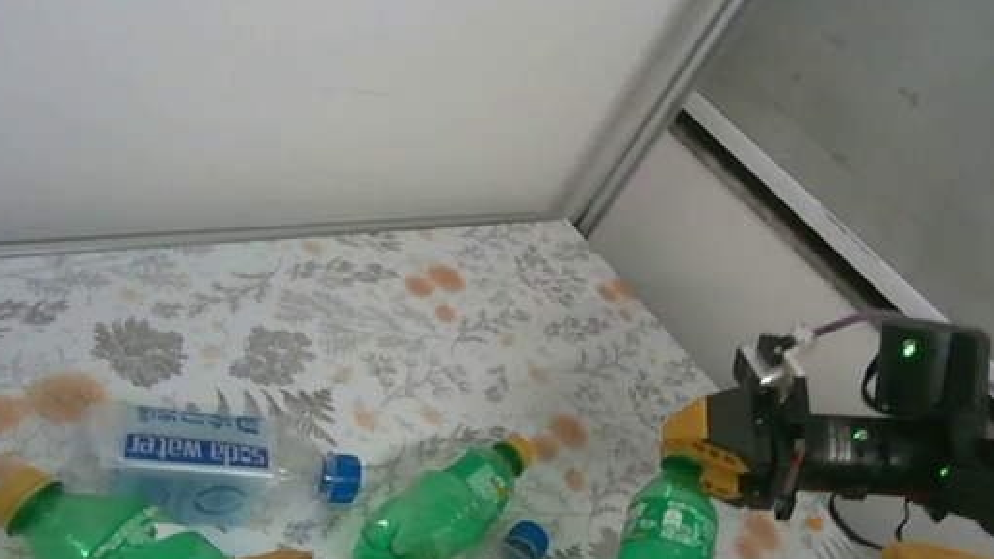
On the screen, to get to the floral cloth at pixel (407, 346), which vertical direction does the yellow cap at pixel (8, 496) need to take?
Options: down | up
-> up
Considering only the vertical axis of the image, is the floral cloth at pixel (407, 346) down or up from the blue-capped bottle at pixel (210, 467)?
Options: up | down
-> up
Can you tell me if the blue-capped bottle is narrow enough for a gripper that opens to 14 cm?
Options: Yes | No
-> Yes
Would a person carrying the floral cloth at pixel (407, 346) over to the blue-capped bottle have to move it toward the right or the left side of the photo?
Options: left | right
-> left
Which way, left or right, should the floral cloth at pixel (407, 346) be dragged across the image to reach the yellow cap at pixel (8, 496)?
Options: left | right
-> left
Along the camera's depth axis, is the blue-capped bottle farther or closer than the floral cloth at pixel (407, 346)?
Options: closer | farther
-> closer
i need to know: does the yellow cap at pixel (8, 496) go farther from the camera or closer to the camera when it's moved to the floral cloth at pixel (407, 346)?
Options: farther | closer
-> farther
